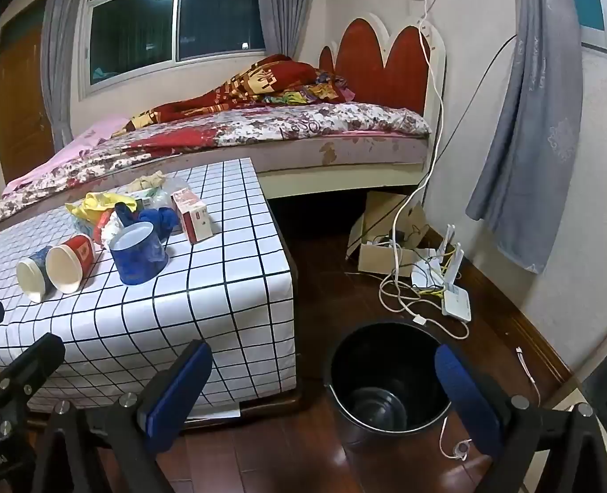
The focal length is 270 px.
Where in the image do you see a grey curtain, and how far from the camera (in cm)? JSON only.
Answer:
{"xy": [528, 135], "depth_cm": 43.5}

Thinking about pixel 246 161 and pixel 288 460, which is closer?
pixel 288 460

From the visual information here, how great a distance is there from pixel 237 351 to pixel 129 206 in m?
0.309

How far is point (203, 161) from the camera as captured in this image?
2.465ft

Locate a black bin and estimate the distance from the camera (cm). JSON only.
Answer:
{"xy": [387, 383], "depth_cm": 56.4}

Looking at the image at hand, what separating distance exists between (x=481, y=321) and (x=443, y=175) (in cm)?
58.5

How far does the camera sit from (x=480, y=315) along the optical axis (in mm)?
773

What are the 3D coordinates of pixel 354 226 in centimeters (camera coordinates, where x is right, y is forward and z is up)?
(21.7, 115.0, 8.7)

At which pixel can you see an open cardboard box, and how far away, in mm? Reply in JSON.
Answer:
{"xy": [382, 251], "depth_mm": 918}

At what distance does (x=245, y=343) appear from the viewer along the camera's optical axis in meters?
0.347

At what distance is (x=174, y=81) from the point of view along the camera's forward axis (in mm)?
1684

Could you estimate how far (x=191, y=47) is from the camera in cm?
160.6

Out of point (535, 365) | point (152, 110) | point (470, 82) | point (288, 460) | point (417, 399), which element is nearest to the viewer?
point (288, 460)

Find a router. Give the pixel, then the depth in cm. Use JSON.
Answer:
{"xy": [453, 299], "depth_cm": 78.4}

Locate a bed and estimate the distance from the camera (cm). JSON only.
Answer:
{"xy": [276, 135], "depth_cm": 78.1}

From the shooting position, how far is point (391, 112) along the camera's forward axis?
2.875 ft

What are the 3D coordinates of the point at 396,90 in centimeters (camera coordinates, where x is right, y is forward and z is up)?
(40.6, 104.2, 71.6)

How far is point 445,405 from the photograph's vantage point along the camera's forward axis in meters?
0.336

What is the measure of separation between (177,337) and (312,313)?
569 mm

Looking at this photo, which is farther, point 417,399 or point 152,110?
point 152,110

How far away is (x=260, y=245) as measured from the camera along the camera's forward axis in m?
0.354

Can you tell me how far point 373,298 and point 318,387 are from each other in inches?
14.44
